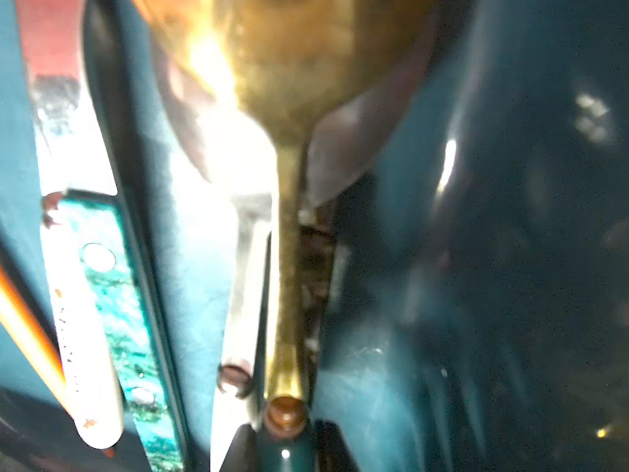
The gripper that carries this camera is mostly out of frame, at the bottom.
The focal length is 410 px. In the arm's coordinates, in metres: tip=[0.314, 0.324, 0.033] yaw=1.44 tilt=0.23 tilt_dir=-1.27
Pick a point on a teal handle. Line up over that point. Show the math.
Teal handle: pixel (120, 288)
Where the gripper would land: (288, 450)
Error right in the image: about -0.038 m
Error up in the image: about 0.034 m
Image right, in the arm's axes = (cos(yaw), sin(yaw)) = (cos(1.44), sin(1.44)) = (0.130, 0.991)
Image up, in the arm's axes = (-sin(yaw), cos(yaw)) = (-0.991, 0.130)
Move = error right * image right + error up * image up = -0.038 * (0.130, 0.991) + 0.034 * (-0.991, 0.130) = (-0.039, -0.033) m
Goal = tip + move = (0.314, 0.324) + (-0.039, -0.033) = (0.275, 0.291) m
Distance to move = sqrt((-0.039)^2 + (-0.033)^2) = 0.051 m
Lined up before the move (within 0.02 m)? 0.051 >= 0.02, so no
